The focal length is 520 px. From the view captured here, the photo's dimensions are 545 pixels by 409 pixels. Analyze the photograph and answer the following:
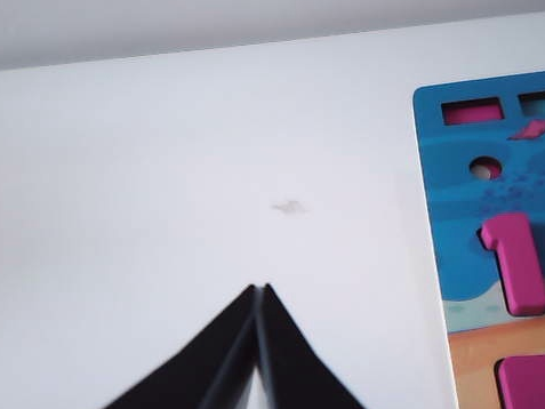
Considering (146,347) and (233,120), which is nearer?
(146,347)

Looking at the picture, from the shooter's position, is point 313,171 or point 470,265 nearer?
point 470,265

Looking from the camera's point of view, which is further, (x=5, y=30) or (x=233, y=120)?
(x=5, y=30)

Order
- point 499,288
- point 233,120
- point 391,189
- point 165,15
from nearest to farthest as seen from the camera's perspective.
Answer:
point 499,288
point 391,189
point 233,120
point 165,15

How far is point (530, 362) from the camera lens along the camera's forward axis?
0.539ft

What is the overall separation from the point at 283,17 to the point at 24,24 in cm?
26.2

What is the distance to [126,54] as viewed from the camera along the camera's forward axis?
551mm

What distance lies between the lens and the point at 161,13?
0.519m

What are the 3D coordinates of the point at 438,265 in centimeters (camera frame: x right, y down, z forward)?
(6.4, 2.4, 19.7)

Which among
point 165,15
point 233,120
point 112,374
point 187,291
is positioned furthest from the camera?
point 165,15

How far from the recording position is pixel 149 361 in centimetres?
23.2

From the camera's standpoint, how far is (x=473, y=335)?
180 millimetres

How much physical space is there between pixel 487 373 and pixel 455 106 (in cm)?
12.6

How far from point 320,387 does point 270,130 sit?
0.313 metres

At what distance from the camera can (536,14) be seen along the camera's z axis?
0.465 m

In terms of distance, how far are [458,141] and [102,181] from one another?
9.34 inches

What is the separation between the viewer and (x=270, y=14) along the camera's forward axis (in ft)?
1.674

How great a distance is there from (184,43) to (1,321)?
35.5 centimetres

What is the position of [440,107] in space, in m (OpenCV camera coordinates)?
(0.079, -0.045, 0.242)

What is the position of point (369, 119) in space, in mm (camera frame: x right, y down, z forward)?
(68, -60, 364)

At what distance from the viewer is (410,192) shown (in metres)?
0.292

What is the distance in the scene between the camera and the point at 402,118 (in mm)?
357

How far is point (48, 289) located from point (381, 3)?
1.270 ft
